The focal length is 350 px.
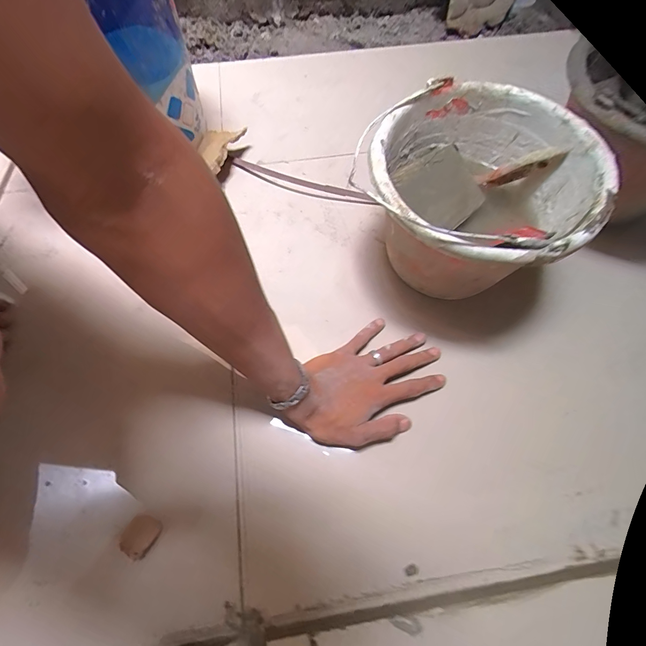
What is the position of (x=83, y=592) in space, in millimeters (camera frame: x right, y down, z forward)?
(-227, 256, 333)

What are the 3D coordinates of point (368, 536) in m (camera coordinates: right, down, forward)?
(0.046, 0.213, 0.350)

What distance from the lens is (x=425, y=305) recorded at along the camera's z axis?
468 millimetres

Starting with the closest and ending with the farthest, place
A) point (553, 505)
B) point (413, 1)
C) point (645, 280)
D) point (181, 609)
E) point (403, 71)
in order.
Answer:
point (181, 609) → point (553, 505) → point (645, 280) → point (403, 71) → point (413, 1)

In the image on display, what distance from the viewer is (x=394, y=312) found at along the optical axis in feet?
1.491

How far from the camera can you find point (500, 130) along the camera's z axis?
42.8 cm

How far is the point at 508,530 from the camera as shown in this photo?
351mm

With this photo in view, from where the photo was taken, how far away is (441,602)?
1.028 feet

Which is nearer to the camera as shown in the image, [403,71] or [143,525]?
[143,525]

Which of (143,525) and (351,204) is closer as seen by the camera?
(143,525)

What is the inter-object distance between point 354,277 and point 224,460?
27.9 centimetres

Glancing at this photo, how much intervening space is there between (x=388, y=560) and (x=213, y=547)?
0.172 m

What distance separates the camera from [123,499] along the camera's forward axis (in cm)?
36.2

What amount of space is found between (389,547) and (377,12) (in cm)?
105.8

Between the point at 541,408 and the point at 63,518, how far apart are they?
0.518 metres

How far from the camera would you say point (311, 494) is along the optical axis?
0.368 metres

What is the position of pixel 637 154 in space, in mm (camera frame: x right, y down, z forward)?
(345, -185, 385)

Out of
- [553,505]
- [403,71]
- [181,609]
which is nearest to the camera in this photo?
[181,609]

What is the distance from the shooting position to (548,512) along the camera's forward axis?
1.178ft

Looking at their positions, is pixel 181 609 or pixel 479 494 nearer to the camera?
pixel 181 609

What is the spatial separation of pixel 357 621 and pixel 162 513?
0.210 meters

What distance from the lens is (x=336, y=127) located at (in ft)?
2.061

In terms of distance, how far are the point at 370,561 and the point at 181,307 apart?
29.8cm
